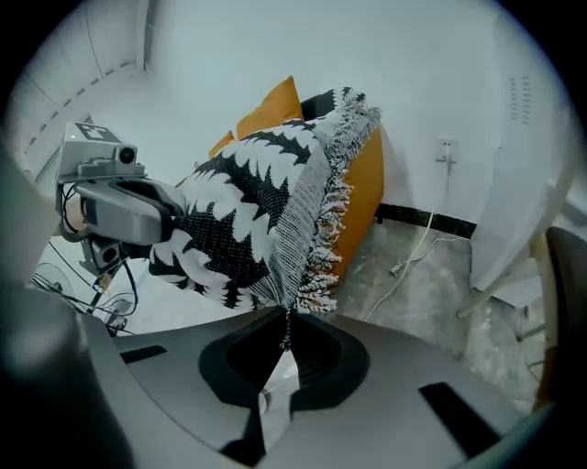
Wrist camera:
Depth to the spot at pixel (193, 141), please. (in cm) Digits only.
137.1
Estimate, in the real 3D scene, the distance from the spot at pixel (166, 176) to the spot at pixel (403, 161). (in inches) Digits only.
97.2
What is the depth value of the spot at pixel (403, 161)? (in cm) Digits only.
43.9
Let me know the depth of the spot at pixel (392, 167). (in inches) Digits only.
19.3
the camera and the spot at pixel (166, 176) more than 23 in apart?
yes
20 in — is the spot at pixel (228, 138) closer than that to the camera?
no
